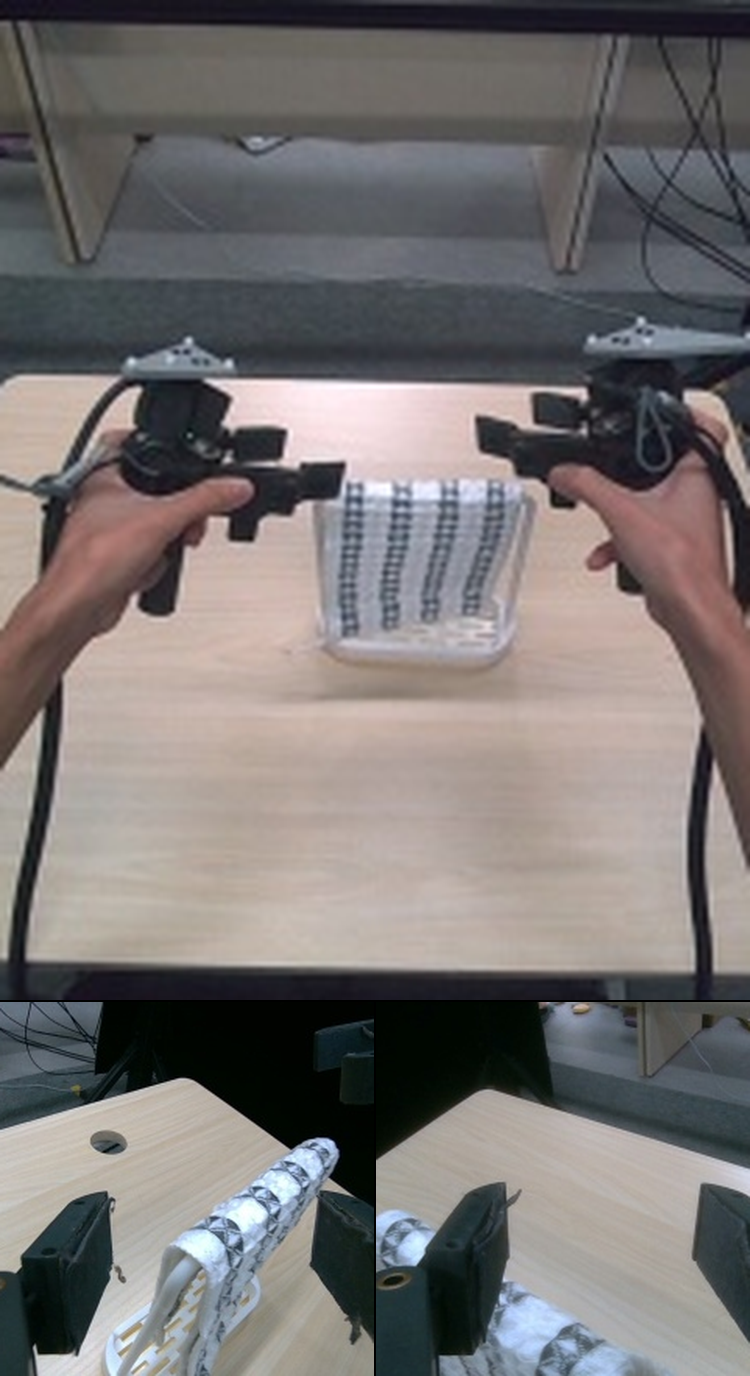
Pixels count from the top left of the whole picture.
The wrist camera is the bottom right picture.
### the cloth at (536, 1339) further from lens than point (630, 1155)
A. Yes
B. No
B.

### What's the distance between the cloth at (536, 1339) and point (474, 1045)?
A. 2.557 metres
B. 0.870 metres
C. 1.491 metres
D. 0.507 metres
C.

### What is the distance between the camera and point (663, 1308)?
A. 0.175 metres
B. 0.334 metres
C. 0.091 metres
B.

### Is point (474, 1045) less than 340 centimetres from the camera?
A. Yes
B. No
A.

